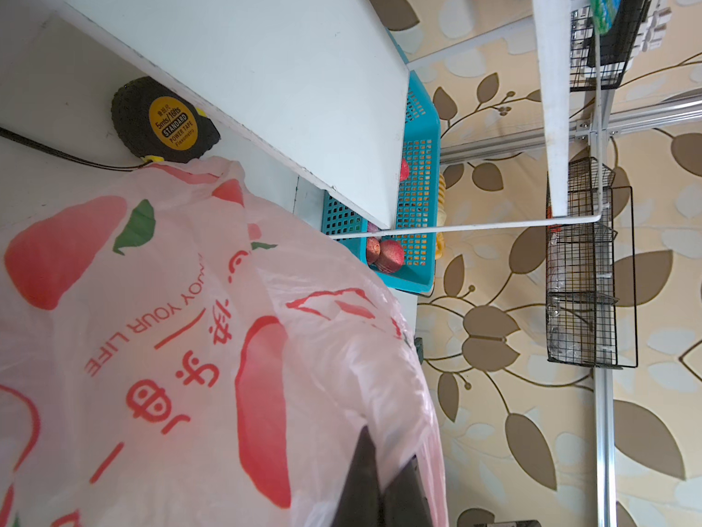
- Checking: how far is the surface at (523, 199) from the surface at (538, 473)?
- About 599 mm.
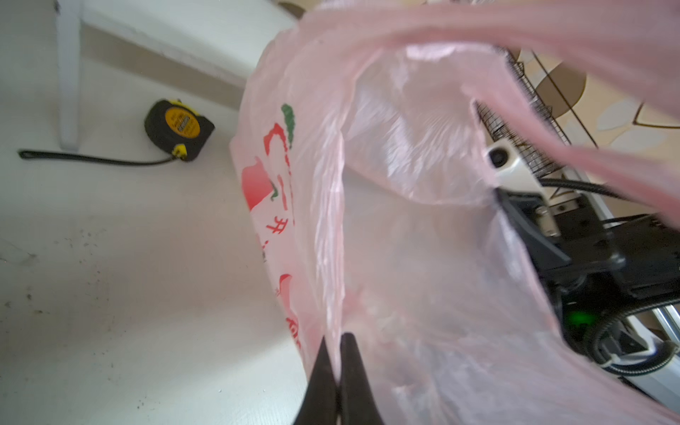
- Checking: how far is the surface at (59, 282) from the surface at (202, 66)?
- About 221 mm.
